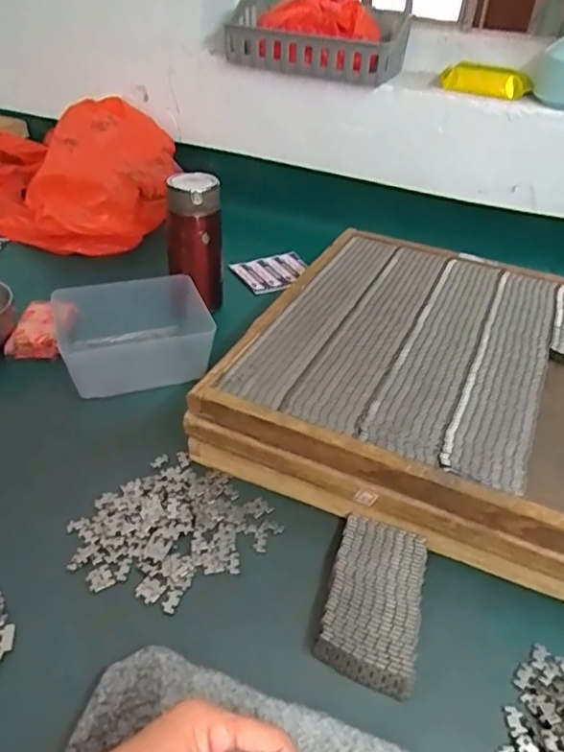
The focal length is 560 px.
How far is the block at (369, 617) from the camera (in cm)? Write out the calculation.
Endpoints: (396, 527), (360, 683)
Actual size ~ 11.4 cm
Size in pixels = sqrt((396 - 360)**2 + (683 - 527)**2) = 160 px
Depth = focal length * actual size / size in pixels = 560 * 11.4 / 160 = 39.9 cm
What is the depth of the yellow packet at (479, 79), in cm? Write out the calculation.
Endpoints: (440, 74), (532, 89)
Actual size ~ 12.7 cm
Size in pixels = sqrt((532 - 440)**2 + (89 - 74)**2) = 93 px
Depth = focal length * actual size / size in pixels = 560 * 12.7 / 93 = 76.5 cm
